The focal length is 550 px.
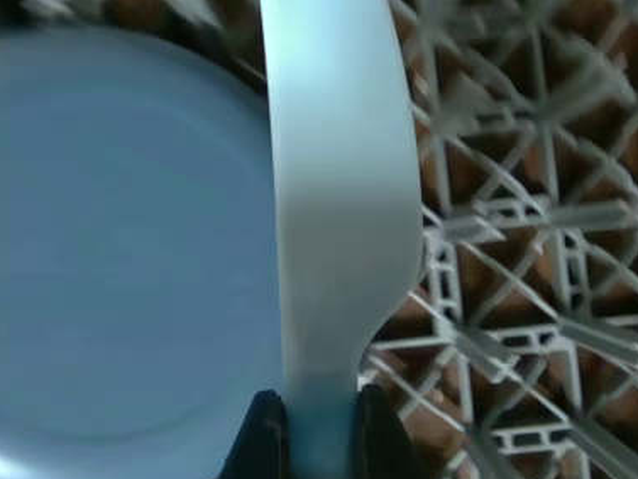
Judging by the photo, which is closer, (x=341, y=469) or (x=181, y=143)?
(x=341, y=469)

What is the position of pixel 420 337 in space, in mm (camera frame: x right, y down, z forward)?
(52, 50, 279)

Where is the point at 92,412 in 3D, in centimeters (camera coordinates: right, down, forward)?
(-7.7, 5.9, 18.9)

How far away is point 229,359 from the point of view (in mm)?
206

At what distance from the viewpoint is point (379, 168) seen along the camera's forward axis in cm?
9.1

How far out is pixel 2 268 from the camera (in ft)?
0.590

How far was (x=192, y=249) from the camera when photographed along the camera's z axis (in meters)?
0.202

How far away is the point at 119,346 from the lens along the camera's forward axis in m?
0.192

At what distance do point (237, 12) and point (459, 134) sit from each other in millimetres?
132

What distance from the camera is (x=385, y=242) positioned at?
9.3 centimetres

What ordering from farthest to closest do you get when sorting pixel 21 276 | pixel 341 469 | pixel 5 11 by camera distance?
1. pixel 5 11
2. pixel 21 276
3. pixel 341 469

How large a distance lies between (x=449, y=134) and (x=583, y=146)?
2.67 inches

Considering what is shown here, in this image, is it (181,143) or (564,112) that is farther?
(564,112)

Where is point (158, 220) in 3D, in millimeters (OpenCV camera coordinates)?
(-57, -7, 198)

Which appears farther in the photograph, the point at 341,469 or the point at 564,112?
the point at 564,112

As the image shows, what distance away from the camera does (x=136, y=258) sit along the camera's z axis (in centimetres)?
19.5

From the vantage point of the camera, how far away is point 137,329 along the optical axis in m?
0.195

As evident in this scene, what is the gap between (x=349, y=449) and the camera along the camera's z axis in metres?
0.092

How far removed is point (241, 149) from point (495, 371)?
167mm

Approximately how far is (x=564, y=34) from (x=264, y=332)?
217mm

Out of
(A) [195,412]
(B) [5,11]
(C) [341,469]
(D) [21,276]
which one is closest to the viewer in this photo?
(C) [341,469]
